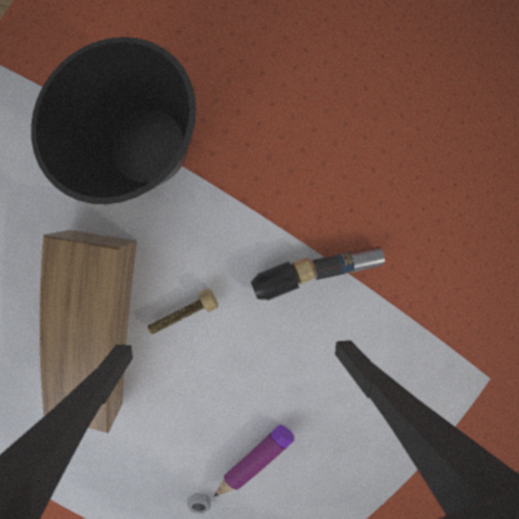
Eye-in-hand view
The marker: how do the jaws need to move on all three axes to get there? Tell me briefly.

Looks like 2.1 centimeters to the right, 13.0 centimeters down and 7.8 centimeters forward.

The point at (303, 14): how do the jaws need to move on all three axes to get there? Tell me briefly.

Looks like 5.4 centimeters to the right, 21.3 centimeters up and 8.7 centimeters forward.

The block: how do the jaws need to move on all three axes to get there? Tell me briefly.

Looks like 9.1 centimeters to the left, 0.2 centimeters up and 4.9 centimeters forward.

The plug: how do the jaws need to move on all three axes to get there? Tell me briefly.

Looks like 3.2 centimeters to the right, 1.9 centimeters up and 7.2 centimeters forward.

The cup: how do the jaws need to move on all three axes to get there? Tell me briefly.

Looks like 7.7 centimeters to the left, 12.4 centimeters up and 7.5 centimeters forward.

The nut: how do the jaws need to move on all three axes to get there? Tell me briefly.

Looks like 2.9 centimeters to the left, 20.6 centimeters down and 9.3 centimeters forward.

